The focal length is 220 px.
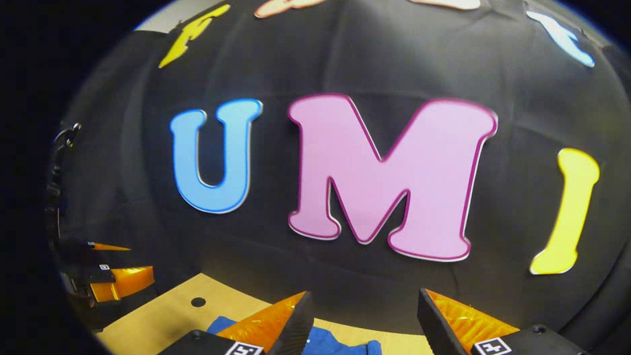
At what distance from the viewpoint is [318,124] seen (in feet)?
1.20

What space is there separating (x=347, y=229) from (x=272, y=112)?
0.967ft

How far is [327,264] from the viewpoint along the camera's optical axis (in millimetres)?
417

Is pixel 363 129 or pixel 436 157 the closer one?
pixel 436 157

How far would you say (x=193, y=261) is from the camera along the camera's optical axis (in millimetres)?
644

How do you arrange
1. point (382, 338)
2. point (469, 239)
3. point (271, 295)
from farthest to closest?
1. point (271, 295)
2. point (382, 338)
3. point (469, 239)

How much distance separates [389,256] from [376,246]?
3.5 cm

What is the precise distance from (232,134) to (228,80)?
6.36 inches

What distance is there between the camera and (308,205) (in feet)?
1.32

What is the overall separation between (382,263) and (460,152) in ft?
0.89

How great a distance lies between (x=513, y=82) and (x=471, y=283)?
1.519 ft

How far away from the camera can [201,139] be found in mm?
489

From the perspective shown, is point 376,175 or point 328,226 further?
point 328,226

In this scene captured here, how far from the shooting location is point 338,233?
388 mm

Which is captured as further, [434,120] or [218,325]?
[218,325]

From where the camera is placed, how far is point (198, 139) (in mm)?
491

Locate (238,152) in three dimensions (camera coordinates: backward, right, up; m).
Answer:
(-0.448, -0.169, 0.065)

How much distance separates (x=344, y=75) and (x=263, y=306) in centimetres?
70.3

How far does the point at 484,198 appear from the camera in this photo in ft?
0.88

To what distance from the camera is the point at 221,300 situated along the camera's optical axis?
0.54 m

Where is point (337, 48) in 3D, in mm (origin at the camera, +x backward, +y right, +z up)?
(-340, 23, 281)

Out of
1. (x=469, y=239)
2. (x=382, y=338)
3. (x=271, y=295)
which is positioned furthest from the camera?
(x=271, y=295)

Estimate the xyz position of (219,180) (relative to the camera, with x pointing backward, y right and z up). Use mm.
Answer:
(-485, -235, -1)
